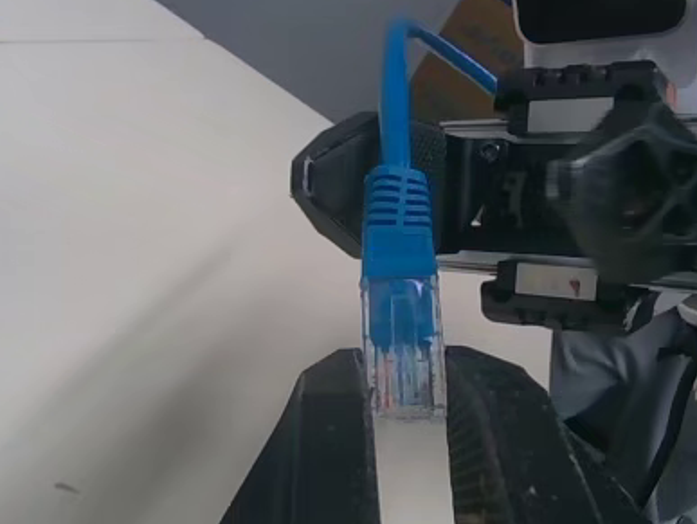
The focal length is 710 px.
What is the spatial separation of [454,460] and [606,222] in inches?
2.09

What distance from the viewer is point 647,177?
0.382ft

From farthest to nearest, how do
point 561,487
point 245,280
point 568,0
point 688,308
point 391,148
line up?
point 245,280 > point 688,308 > point 568,0 > point 391,148 > point 561,487

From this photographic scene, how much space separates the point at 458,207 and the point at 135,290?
160 millimetres

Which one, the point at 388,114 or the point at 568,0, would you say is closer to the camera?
the point at 388,114

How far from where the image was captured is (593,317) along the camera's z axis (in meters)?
0.171

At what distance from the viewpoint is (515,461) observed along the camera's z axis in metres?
0.067

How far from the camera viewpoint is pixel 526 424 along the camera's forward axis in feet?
0.237

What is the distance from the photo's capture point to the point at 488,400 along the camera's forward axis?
77 mm

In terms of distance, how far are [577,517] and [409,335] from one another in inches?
1.54

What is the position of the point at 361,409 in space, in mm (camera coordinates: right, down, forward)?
(1, 16, 77)

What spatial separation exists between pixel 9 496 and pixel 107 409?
4.9 cm

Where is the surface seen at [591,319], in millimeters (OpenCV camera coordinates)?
(59, 14, 171)

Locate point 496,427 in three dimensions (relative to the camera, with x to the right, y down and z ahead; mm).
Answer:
(15, 17, 72)

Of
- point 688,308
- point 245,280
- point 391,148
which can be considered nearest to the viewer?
point 391,148

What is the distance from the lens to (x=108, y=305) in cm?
27.5

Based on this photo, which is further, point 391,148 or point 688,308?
point 688,308

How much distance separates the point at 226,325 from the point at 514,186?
6.46 inches

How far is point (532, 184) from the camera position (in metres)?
0.178

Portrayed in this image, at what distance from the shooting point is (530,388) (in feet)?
0.260

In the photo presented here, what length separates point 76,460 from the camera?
0.209 meters

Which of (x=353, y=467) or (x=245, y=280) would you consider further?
(x=245, y=280)

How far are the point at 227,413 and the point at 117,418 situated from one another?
4.4cm
